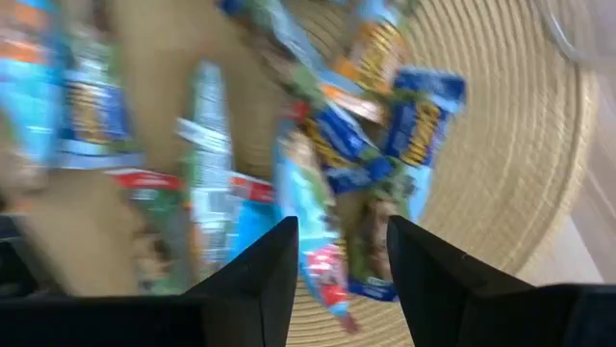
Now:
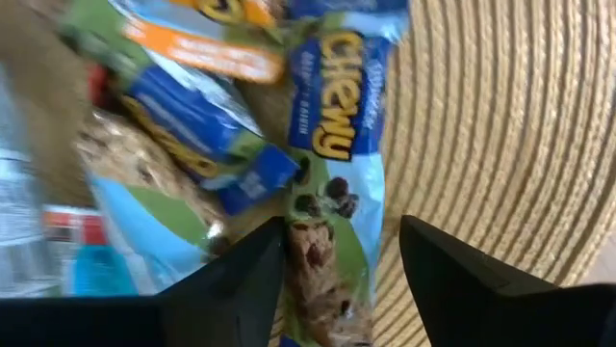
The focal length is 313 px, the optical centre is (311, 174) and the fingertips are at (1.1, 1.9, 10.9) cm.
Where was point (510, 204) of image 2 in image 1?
[498, 210]
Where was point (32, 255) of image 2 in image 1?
[220, 199]
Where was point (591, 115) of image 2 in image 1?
[548, 165]
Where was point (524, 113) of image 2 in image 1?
[511, 159]
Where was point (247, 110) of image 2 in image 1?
[366, 134]
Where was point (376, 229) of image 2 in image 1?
[420, 208]
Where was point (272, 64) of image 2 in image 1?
[381, 112]
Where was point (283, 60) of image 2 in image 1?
[388, 110]
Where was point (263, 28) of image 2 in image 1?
[382, 93]
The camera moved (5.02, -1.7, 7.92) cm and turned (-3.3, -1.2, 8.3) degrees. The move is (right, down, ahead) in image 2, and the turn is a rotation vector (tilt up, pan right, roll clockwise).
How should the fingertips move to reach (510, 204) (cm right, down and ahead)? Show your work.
Same point in image 1: (498, 210)
Lens distortion: small
Without the rotation = (498, 210) rotated by (3.3, 1.2, -8.3) degrees = (508, 164)
Parallax in y = 164 − 204 = -40 px
Pixels from centre = 164 − 174 = -10 px
Depth = (focal length × move down − pixels from centre × move ahead) ÷ parallax = (313 × (-1.7) − (-10) × 7.92) ÷ (-40) = (-532.1 − (-79.2)) ÷ (-40) = -452.9 ÷ (-40) = 11.3 cm
Right of the camera = (x − centre x) × depth ÷ focal length = (510 − 311) × 11.3 ÷ 313 = 7.2 cm
Down from the camera = (y − centre y) × depth ÷ focal length = (204 − 174) × 11.3 ÷ 313 = 1.1 cm
From the fingertips = (right, down, depth) − fingertips = (7.2, 1.1, 11.3) − (1.1, 1.9, 10.9) = (6.1, -0.8, 0.4) cm
Between the fingers? no
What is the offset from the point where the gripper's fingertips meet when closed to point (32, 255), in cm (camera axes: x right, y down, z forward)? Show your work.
Same point in image 1: (220, 199)
Lens distortion: small
Without the rotation = (220, 199) rotated by (3.3, 1.2, -8.3) degrees = (231, 193)
Parallax in x = 231 − 32 = 199 px
Pixels from centre = 231 − 311 = -80 px
Depth = (focal length × move right − pixels from centre × move ahead) ÷ parallax = (313 × 5.02 − (-80) × 7.92) ÷ 199 = (1571.26 − (-633.6)) ÷ 199 = 2204.86 ÷ 199 = 11.1 cm
Right of the camera ≈ -10.1 cm
Down from the camera ≈ 2.9 cm
From the fingertips = (right, down, depth) − fingertips = (-10.1, 2.9, 11.1) − (1.1, 1.9, 10.9) = (-11.2, 1.0, 0.2) cm
Between the fingers? no
